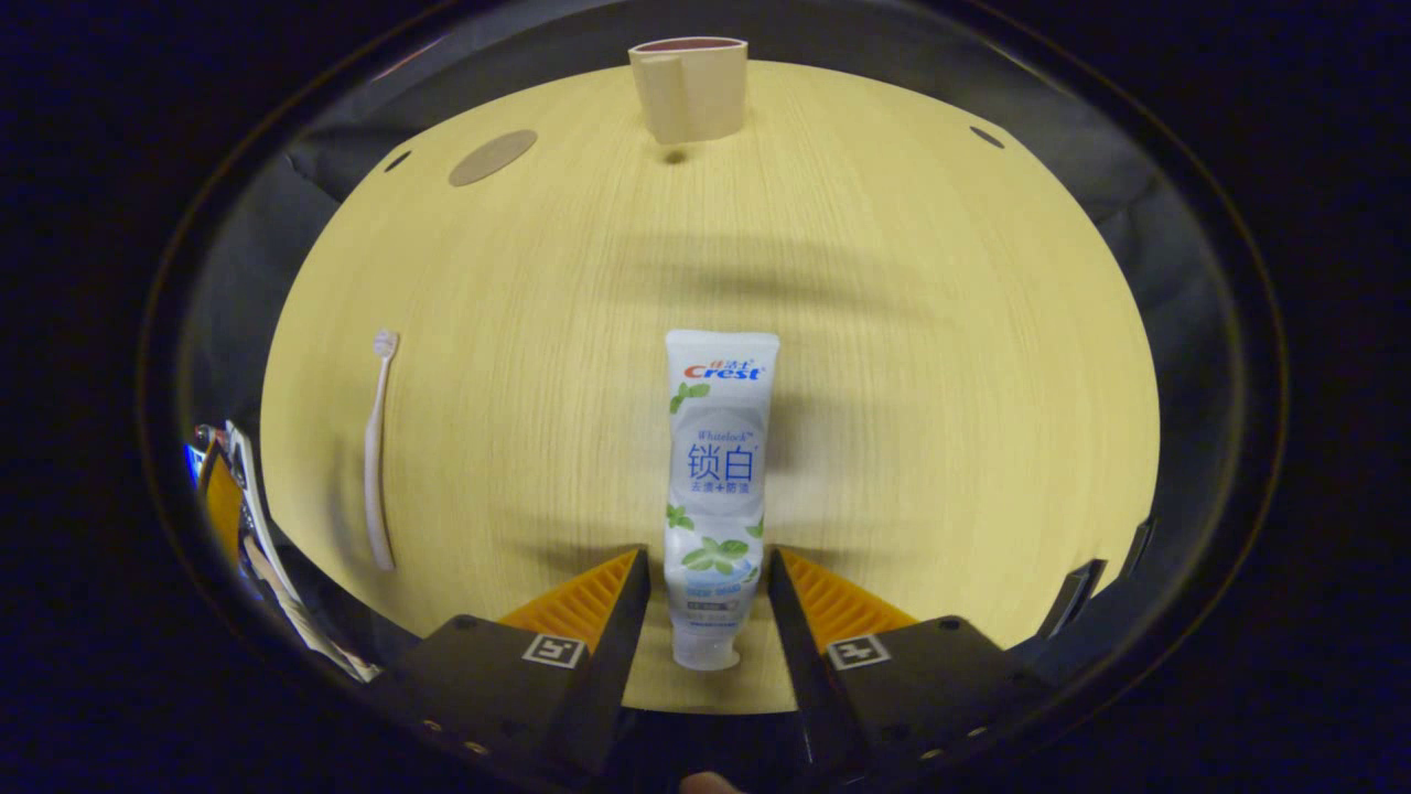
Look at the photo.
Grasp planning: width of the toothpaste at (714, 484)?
2.9 cm.
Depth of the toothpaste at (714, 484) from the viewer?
10.6 cm.
